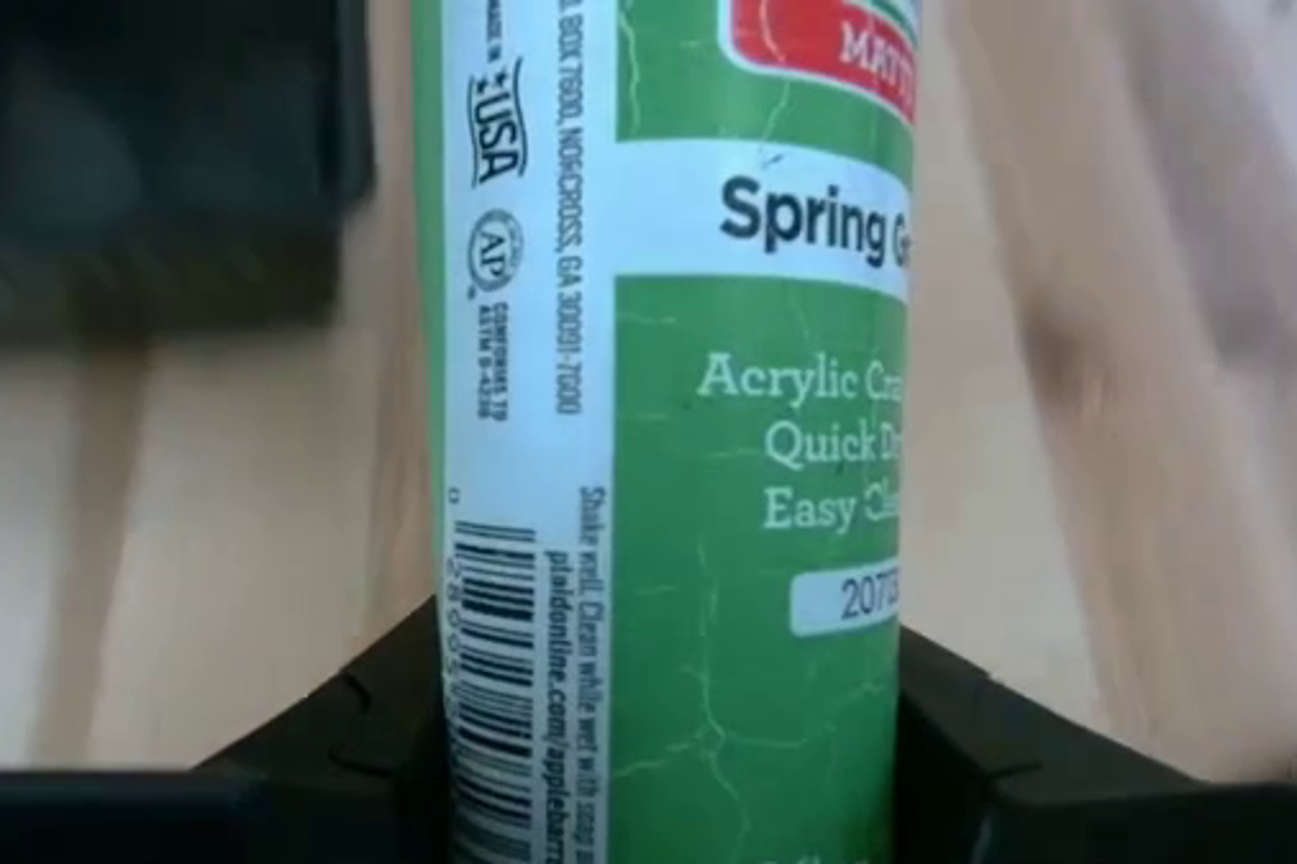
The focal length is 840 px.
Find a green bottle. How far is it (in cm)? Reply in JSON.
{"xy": [665, 139], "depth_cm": 5.6}
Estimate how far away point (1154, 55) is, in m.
0.20
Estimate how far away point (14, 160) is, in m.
0.17
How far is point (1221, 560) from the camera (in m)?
0.16
